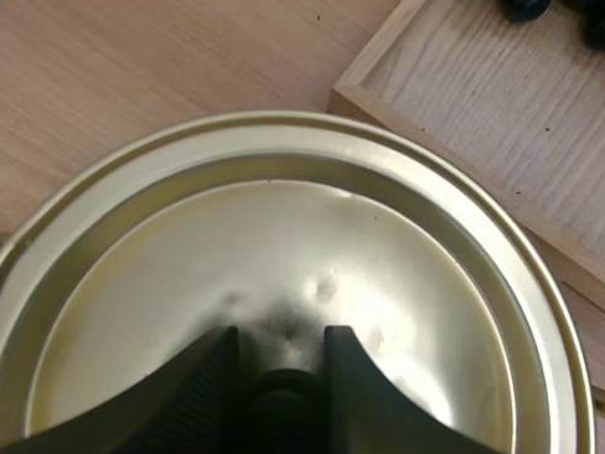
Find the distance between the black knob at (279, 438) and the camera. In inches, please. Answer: 4.2 inches
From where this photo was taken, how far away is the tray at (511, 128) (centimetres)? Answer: 21.0 centimetres
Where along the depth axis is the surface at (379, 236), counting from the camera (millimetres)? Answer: 141 millimetres
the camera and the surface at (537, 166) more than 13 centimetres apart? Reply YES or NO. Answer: YES
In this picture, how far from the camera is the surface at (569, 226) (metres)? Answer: 0.203 metres
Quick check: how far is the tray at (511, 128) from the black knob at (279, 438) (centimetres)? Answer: 17.0 centimetres
